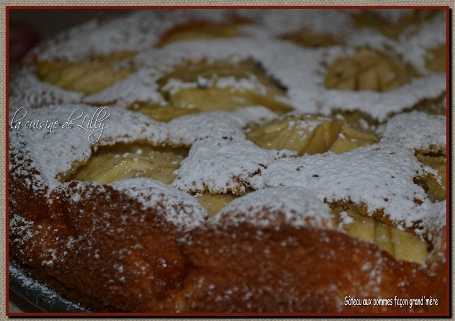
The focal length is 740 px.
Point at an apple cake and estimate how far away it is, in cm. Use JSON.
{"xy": [237, 162], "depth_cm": 31.7}
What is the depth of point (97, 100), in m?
0.381
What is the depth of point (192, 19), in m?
0.457
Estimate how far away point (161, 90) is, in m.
0.385
